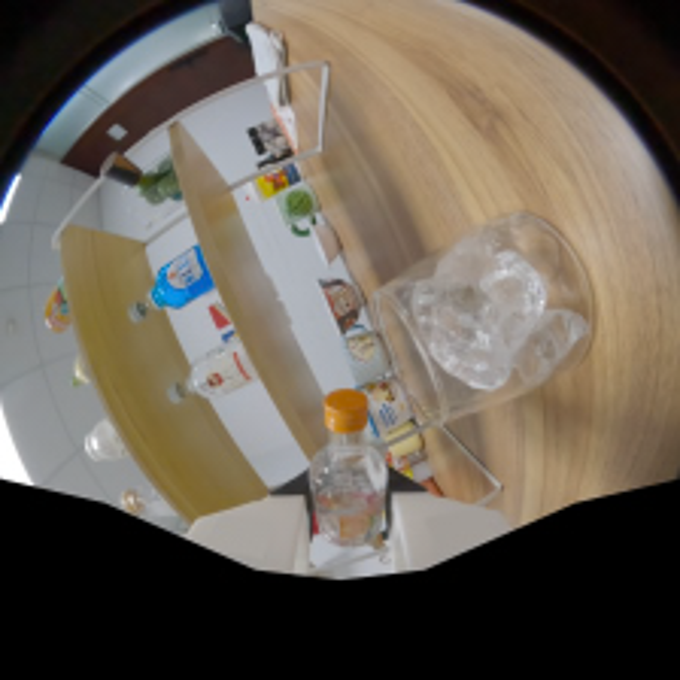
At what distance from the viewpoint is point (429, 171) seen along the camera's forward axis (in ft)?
0.46

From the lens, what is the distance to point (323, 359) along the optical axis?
6.824 ft

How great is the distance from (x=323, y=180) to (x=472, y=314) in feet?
1.48

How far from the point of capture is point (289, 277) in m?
1.95

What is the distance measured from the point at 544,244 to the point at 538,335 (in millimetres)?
37

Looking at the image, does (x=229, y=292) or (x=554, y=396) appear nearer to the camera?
(x=554, y=396)

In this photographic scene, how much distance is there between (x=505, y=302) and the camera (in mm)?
79

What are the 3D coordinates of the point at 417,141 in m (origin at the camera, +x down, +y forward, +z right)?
(-0.130, 0.128, 0.050)

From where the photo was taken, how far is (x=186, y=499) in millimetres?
212

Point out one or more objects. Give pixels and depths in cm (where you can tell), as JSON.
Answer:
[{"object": "red-labelled bottle", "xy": [217, 368], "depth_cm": 18.8}, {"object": "clear acrylic rack", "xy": [323, 107]}, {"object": "small clear bottle", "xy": [347, 478]}, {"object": "blue-labelled bottle", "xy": [180, 277], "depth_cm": 17.0}, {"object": "clear plastic cup", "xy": [490, 323]}, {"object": "orange cap", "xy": [347, 408], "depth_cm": 9.0}]

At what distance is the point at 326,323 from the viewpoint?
6.671ft

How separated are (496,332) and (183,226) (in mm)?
2393

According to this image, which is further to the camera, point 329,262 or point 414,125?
point 329,262

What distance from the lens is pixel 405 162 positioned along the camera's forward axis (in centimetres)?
15.8

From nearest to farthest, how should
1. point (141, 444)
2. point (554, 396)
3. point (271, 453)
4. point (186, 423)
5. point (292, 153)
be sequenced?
point (554, 396)
point (141, 444)
point (186, 423)
point (292, 153)
point (271, 453)

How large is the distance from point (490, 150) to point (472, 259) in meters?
0.06

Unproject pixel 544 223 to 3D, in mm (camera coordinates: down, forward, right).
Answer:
(-50, 76, 86)

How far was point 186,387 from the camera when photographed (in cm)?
20.1
